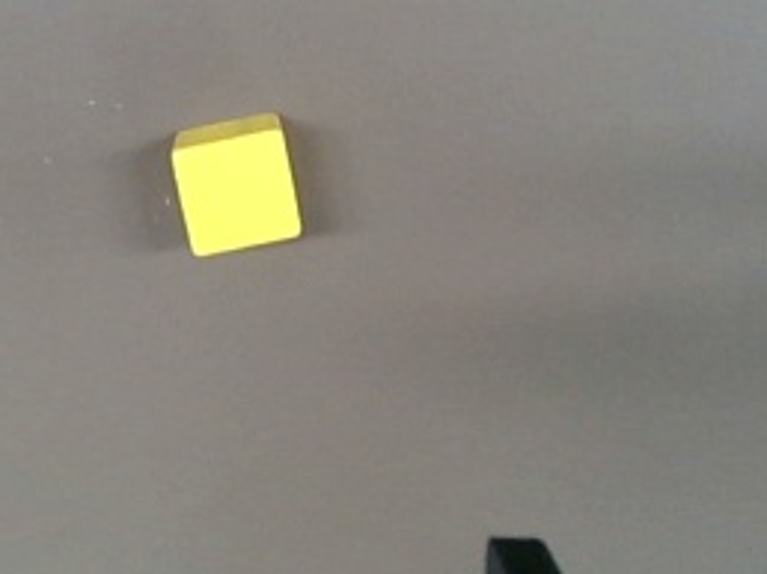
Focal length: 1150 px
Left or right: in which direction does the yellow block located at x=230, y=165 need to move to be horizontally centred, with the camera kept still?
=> right
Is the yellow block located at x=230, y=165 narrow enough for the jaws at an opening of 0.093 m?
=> yes
